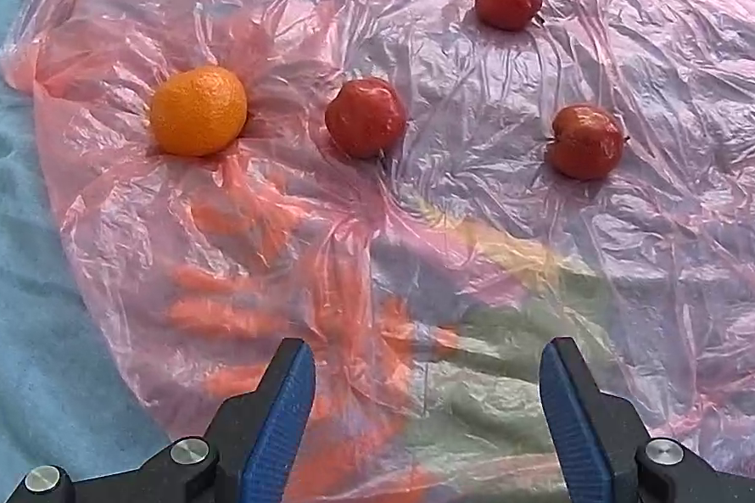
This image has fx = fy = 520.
Input: Would the red apple near (366, 120) go between two walls 6 centimeters apart? Write 1 for yes and 0 for no.
Output: 1
Input: How far into the scene is the red apple near (366, 120), counting from the camera? (Unit: cm) Leave out the unit.
Output: 20.8
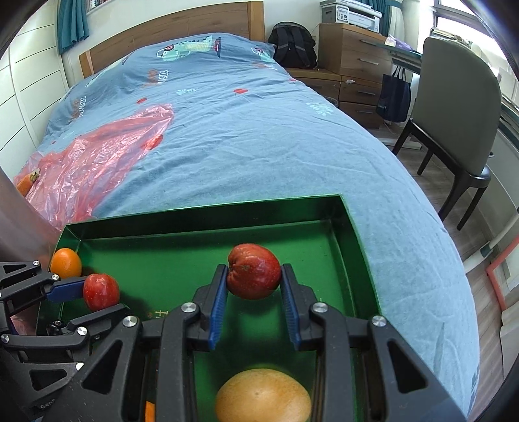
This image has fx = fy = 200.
Input: How far into the scene is the red apple near (255, 268), counting from the camera? (Unit: cm) Leave out the unit.
Output: 10.2
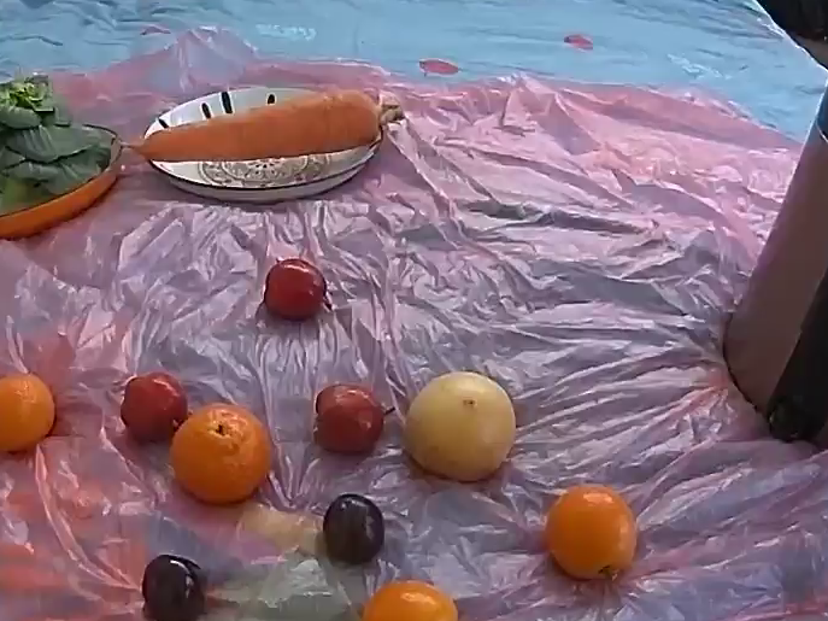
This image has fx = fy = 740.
Input: How far into the scene is the yellow round fruit near (463, 412), counting from the camera? (Unit: cm) Leave out the unit.
Output: 33.3
